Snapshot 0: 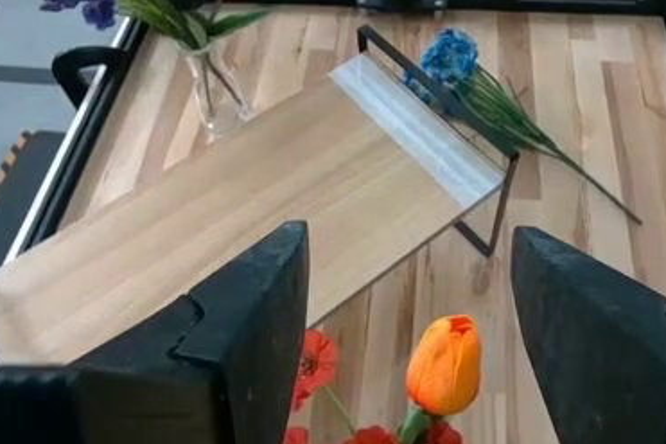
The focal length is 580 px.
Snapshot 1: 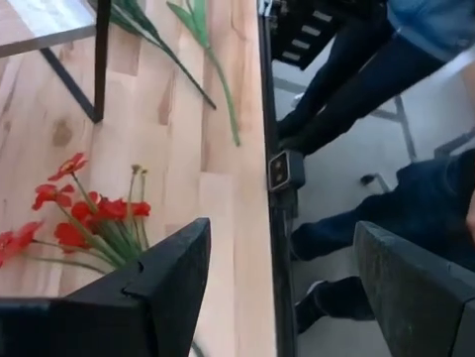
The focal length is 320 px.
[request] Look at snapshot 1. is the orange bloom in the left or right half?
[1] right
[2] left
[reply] 2
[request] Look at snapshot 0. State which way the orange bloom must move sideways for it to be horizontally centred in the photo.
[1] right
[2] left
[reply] 2
